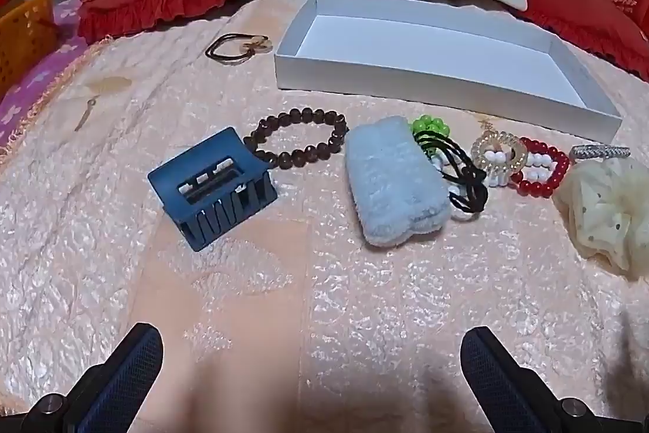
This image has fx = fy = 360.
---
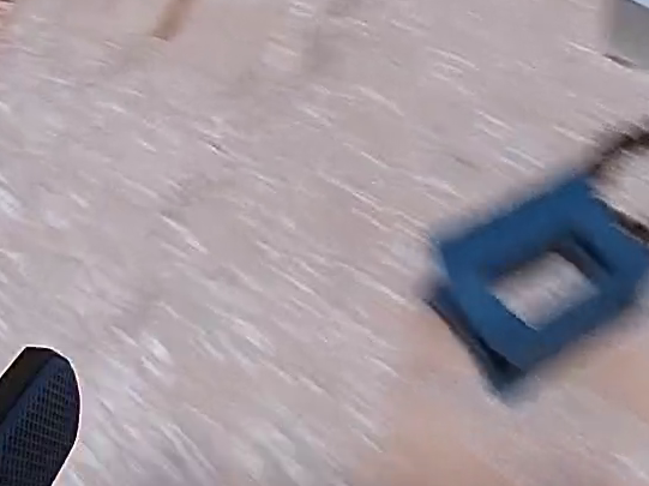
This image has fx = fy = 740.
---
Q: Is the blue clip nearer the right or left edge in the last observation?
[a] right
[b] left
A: a
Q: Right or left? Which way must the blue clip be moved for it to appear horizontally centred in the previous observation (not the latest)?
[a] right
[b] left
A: a
